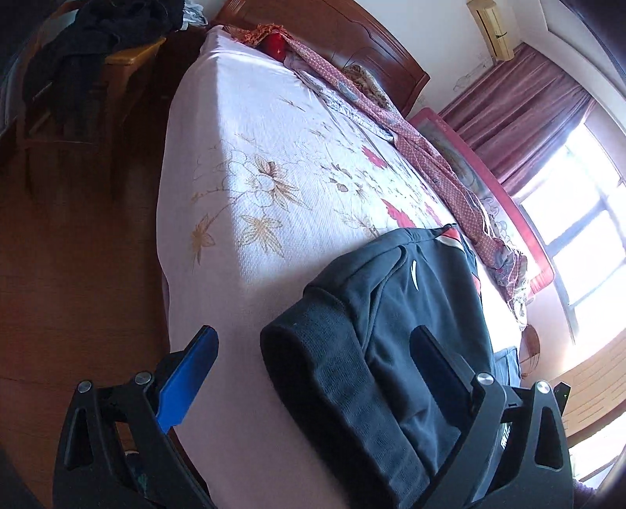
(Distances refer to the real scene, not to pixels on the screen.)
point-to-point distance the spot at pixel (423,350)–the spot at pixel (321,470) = 3.4 inches
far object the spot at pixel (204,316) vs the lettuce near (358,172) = can't see any lettuce
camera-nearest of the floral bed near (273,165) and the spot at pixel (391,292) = the spot at pixel (391,292)
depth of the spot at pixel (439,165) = 38.5 inches
